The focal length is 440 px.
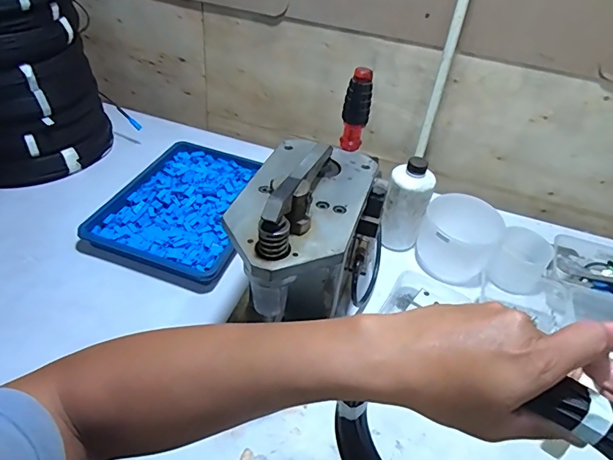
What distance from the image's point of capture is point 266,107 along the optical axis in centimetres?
107.2

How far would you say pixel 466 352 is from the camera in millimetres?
266

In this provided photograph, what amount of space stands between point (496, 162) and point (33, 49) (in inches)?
35.13

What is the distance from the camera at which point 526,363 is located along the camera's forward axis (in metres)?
0.253

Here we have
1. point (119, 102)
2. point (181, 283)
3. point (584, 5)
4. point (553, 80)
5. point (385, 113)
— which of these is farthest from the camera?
point (119, 102)

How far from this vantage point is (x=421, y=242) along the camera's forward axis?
0.759 m

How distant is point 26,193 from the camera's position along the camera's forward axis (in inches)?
31.33

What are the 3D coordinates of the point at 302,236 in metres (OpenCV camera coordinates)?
(-0.004, 0.006, 0.459)

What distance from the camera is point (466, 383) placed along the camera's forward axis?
26.1cm

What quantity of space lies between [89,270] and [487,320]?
0.592 metres

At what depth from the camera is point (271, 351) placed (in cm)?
29.6

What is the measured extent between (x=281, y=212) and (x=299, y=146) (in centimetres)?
21.3

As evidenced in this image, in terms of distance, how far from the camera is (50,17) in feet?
2.235

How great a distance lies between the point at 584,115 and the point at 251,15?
0.688 meters

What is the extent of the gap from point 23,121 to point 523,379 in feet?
2.678

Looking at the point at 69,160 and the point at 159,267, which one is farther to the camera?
the point at 69,160

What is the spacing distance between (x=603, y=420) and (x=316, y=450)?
32.9cm

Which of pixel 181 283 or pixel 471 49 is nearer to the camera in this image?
pixel 181 283

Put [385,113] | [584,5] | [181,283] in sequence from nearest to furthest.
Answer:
1. [181,283]
2. [584,5]
3. [385,113]

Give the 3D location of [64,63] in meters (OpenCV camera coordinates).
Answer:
(-0.406, -0.280, 0.739)

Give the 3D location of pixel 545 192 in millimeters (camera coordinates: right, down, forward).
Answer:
(523, -83, 980)

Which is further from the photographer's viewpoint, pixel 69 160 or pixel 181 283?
pixel 69 160

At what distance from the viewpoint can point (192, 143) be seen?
0.920 m
